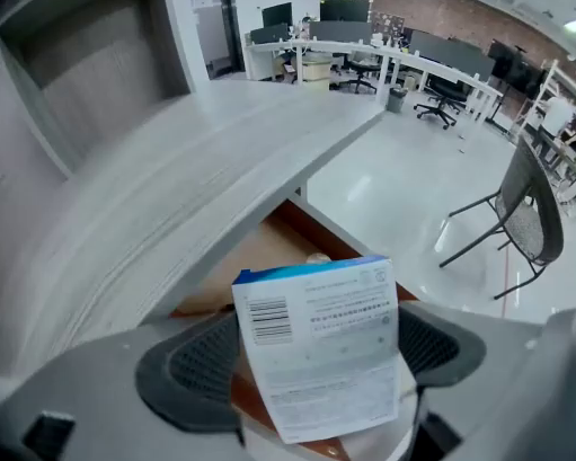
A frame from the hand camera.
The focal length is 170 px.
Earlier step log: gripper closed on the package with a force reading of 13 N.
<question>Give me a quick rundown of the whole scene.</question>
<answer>A gripper with dark pads is holding a mostly white printed package next to a pale shelf or tabletop. Behind it is an office or lab space with a shiny light floor, desks with monitors, and several chairs. A brick-like wall runs along the back.</answer>
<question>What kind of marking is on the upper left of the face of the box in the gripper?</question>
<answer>There's a barcode made of dark parallel lines on a white background.</answer>
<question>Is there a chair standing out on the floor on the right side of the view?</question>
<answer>Yes, a dark chair with thin metal legs is standing on the right.</answer>
<question>The point at (291, 238) vs the barcode at (271, 320), which is nearer the lens?</question>
<answer>the barcode</answer>
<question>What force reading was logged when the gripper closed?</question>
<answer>13 N</answer>
<question>Give the depth of the point at (224, 123) relative to the camera.</question>
<answer>~135 millimeters</answer>
<question>Depth to the point at (319, 102), please.</question>
<answer>~145 millimeters</answer>
